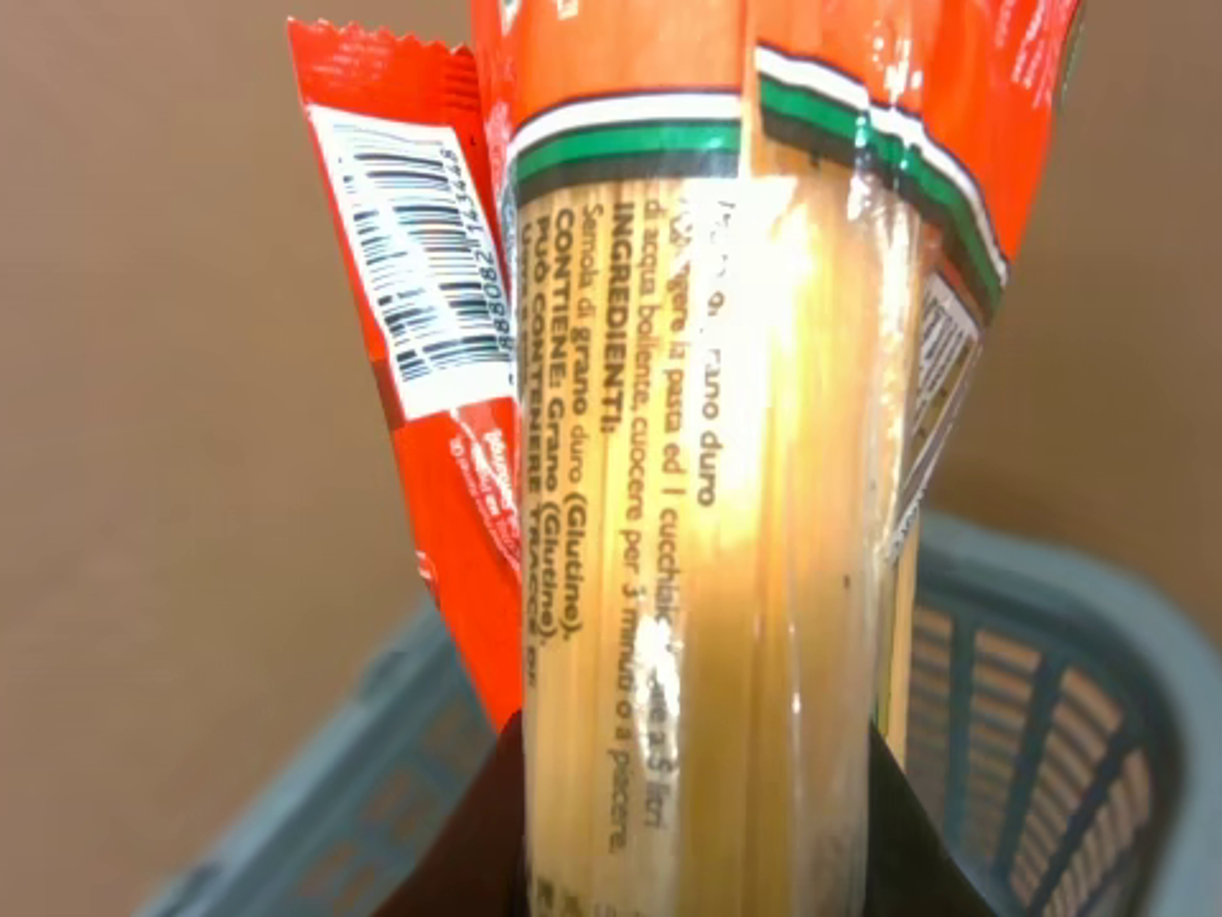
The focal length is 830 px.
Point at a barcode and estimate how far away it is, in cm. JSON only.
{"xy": [395, 166], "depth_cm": 10.8}
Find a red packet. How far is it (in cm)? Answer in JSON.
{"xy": [390, 87], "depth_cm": 10.7}
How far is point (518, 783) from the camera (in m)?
0.075
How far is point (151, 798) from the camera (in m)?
0.370
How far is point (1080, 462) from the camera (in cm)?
45.6
